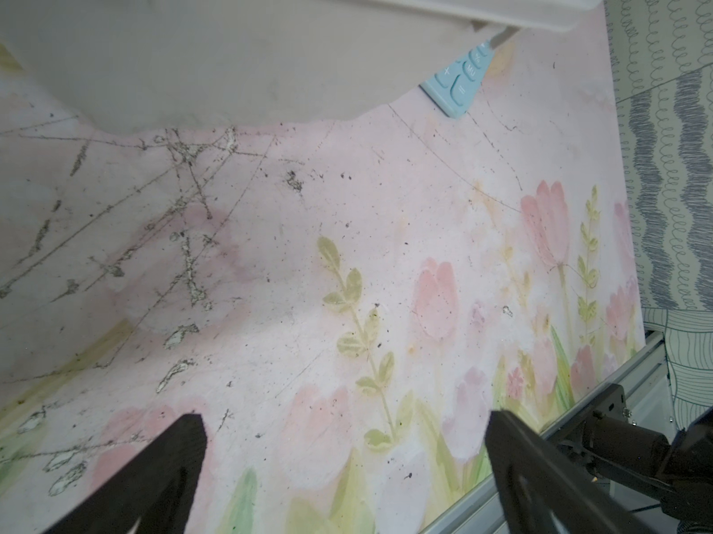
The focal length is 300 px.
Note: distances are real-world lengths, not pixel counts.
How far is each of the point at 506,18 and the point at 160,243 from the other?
17.7 cm

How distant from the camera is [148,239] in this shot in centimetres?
15.6

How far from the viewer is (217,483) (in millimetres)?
171

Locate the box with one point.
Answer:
(201, 60)

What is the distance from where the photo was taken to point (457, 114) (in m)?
0.282

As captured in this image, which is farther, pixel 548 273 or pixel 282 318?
pixel 548 273

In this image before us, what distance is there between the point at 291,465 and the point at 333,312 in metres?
0.095

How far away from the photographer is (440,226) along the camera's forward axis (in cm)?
27.2

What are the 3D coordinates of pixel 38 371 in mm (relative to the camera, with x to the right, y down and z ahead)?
(-145, 45, 133)

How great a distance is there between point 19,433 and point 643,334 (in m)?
0.724

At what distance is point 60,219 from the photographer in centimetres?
13.8

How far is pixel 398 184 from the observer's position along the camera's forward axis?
9.77 inches

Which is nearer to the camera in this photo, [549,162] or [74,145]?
[74,145]

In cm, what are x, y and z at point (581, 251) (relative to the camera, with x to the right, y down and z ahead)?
(30.0, -2.0, 41.1)

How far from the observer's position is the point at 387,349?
0.776 ft

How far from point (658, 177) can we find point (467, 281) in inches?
19.64

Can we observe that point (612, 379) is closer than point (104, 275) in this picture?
No

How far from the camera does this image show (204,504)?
0.547 feet
